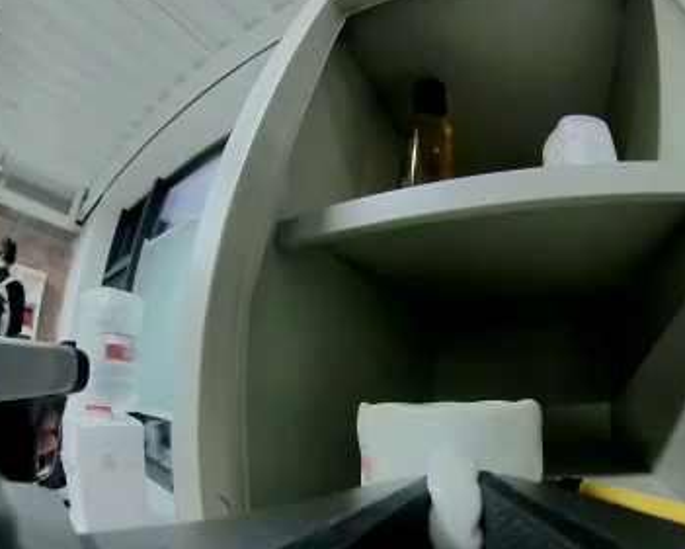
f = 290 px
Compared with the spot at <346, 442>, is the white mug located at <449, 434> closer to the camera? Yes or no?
yes
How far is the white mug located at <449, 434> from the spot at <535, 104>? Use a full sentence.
Taking depth into account, the white mug located at <449, 434> and the spot at <535, 104> are 15.9 inches apart.
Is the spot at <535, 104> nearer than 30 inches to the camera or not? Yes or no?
yes
